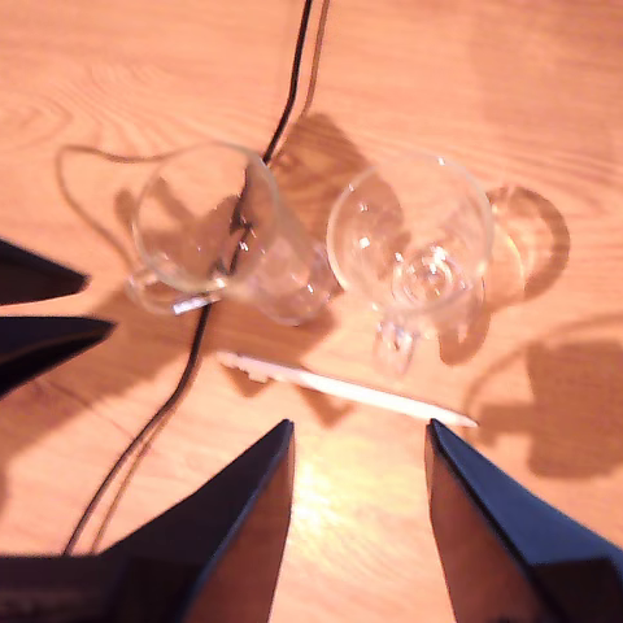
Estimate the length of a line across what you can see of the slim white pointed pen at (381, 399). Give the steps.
Physical size ≈ 15.0 cm
Opposite edges: (218, 360), (474, 422)
Size in pixels = √((474 - 218)² + (422 - 360)²) = 263 px
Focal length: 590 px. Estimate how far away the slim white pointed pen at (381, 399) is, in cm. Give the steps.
Depth = focal length × physical size / size in pixels = 590 × 15.0 / 263 = 33.7 cm
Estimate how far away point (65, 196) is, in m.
0.39
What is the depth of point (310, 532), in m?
0.32
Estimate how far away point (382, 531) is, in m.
0.31
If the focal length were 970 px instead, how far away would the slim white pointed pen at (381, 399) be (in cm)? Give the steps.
Depth = focal length × physical size / size in pixels = 970 × 15.0 / 263 = 55.3 cm
